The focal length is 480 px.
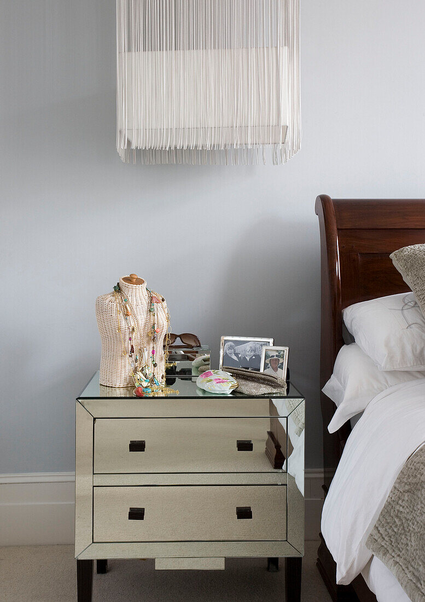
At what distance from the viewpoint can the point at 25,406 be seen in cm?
184

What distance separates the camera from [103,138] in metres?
1.82

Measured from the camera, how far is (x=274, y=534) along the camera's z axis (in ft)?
4.46

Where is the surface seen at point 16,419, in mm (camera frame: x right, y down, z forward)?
(-756, 457, 1845)

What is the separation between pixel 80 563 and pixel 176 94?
1456 millimetres

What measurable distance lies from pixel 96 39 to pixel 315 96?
86 centimetres

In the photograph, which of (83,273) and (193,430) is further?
(83,273)

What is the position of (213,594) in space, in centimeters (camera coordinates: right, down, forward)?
(0, 95, 154)

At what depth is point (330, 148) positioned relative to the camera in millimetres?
1842

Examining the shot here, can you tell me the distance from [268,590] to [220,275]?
110 cm

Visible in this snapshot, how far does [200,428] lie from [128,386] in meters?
0.26

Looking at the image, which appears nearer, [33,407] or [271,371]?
[271,371]

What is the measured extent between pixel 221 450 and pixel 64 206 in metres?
1.09

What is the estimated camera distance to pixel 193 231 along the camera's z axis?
1.85m

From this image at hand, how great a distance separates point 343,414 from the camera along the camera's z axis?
4.35 ft

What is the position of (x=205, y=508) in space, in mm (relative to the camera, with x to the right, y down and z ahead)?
(-19, 588, 1356)

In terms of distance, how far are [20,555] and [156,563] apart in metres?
0.70

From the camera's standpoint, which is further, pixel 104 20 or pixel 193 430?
pixel 104 20

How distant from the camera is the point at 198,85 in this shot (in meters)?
1.55

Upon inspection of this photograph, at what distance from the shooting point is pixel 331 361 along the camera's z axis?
1.54 meters

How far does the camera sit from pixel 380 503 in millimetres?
998
